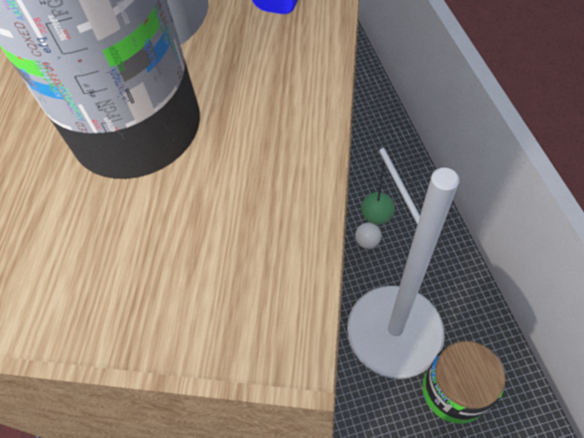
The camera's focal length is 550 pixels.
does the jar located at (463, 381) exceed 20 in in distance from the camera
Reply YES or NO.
YES
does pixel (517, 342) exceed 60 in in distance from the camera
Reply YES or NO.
NO
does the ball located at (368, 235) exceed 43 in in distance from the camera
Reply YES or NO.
NO
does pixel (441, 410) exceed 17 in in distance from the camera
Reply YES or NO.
YES
